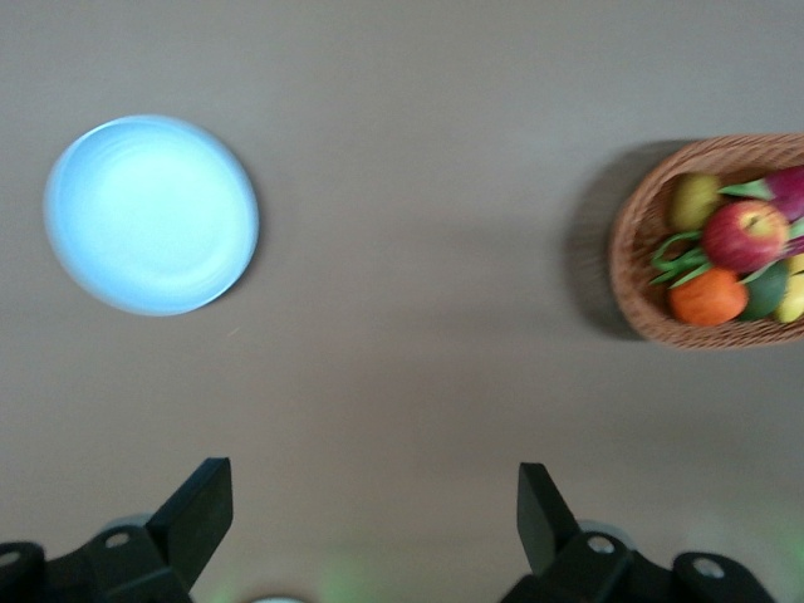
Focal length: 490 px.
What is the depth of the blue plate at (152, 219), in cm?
51.2
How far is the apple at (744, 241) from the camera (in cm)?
50.4
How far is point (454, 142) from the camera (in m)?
0.539
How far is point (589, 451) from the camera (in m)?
0.671
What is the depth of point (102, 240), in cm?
51.1
